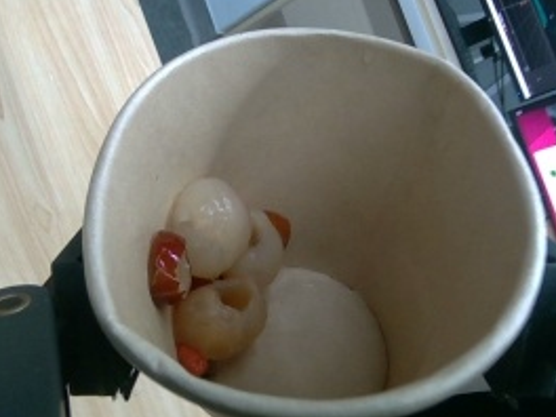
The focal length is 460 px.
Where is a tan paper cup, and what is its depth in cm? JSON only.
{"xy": [354, 137], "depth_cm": 11.6}
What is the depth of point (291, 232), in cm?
14.9
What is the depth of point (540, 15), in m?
1.483
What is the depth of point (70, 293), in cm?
7.4
